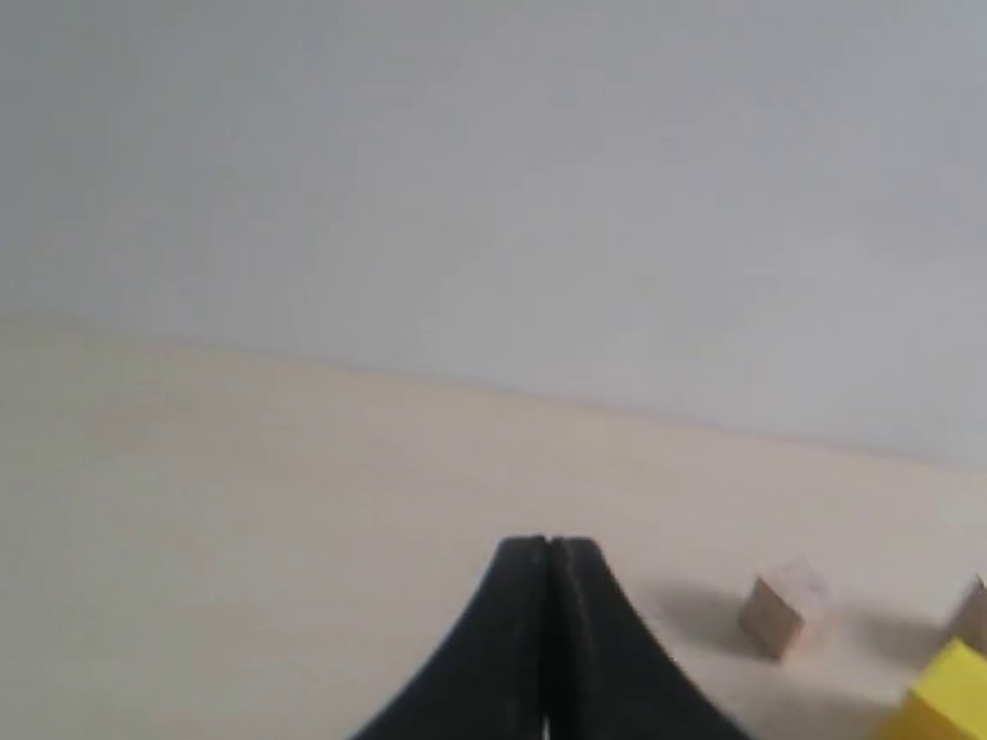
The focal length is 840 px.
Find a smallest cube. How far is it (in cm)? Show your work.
Position in the image: (788, 610)
Opposite edges: (755, 640), (819, 576)
Apparent span = sqrt((819 - 755)^2 + (640 - 576)^2) = 91 px
Actual span ≈ 5.5 cm
Distance = focal length * actual span / apparent span = 840 * 5.5 / 91 = 50.8 cm
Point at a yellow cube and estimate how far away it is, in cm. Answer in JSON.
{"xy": [968, 727], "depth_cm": 40.9}
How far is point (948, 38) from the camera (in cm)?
56.1
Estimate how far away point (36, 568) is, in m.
0.443
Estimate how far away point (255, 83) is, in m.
0.561
